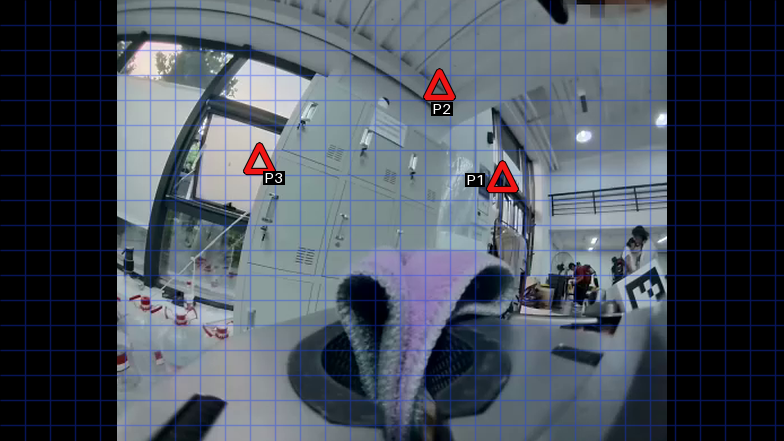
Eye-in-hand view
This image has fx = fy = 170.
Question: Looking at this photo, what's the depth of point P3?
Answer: That's 1.11 m.

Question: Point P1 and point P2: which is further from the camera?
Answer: That would be point P1.

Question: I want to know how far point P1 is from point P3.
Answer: The distance is about 3.86 m.

